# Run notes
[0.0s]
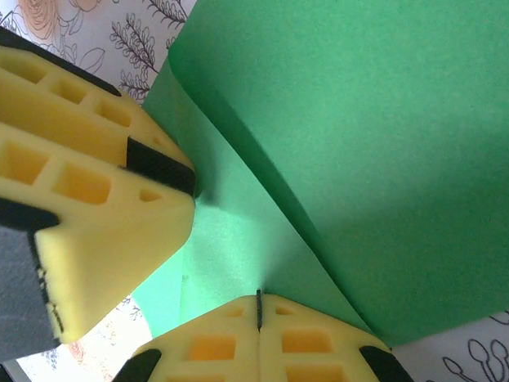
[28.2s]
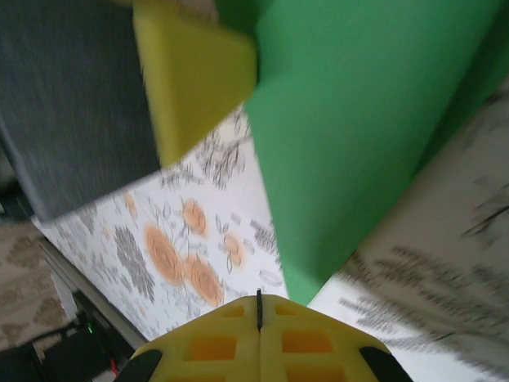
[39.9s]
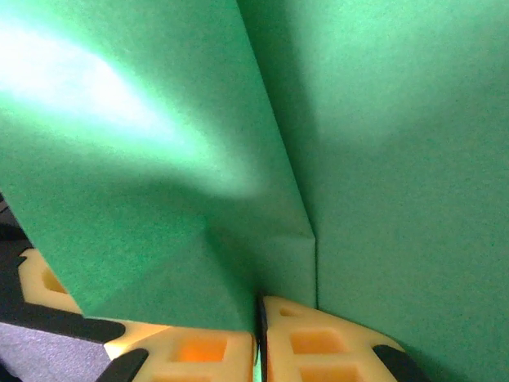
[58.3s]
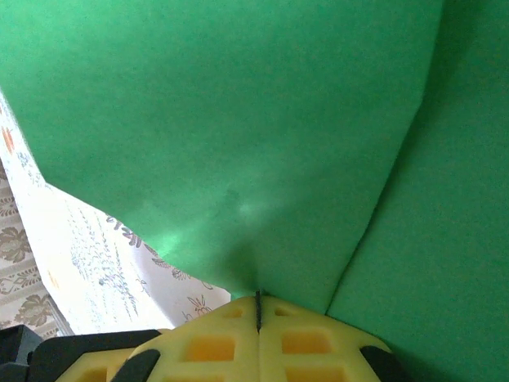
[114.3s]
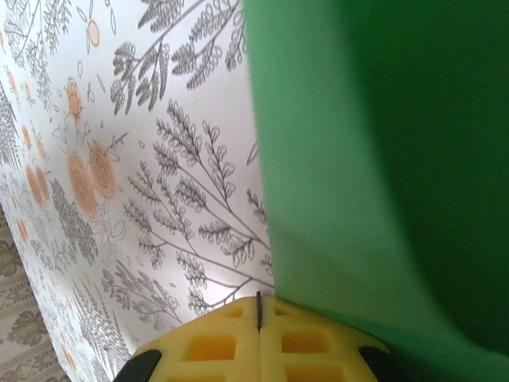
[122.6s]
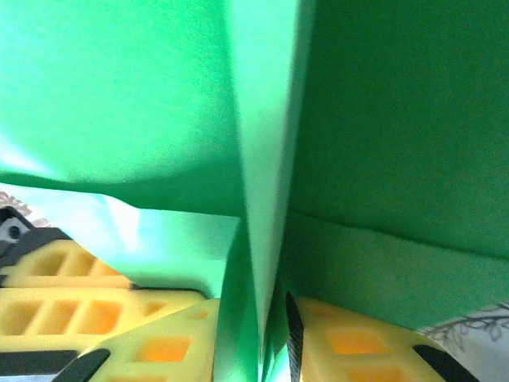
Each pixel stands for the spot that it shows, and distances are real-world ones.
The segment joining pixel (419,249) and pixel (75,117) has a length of 75 millimetres.
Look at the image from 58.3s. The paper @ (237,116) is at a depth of 62 millimetres.
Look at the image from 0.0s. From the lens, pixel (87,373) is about 199 millimetres away.
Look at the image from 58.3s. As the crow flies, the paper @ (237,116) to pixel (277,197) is 19 millimetres.
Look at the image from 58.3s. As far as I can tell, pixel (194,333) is 69 millimetres from the camera.
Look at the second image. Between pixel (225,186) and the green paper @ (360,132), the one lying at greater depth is pixel (225,186).
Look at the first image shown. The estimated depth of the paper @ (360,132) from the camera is 67 millimetres.
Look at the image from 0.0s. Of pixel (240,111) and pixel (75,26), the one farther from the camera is pixel (75,26).
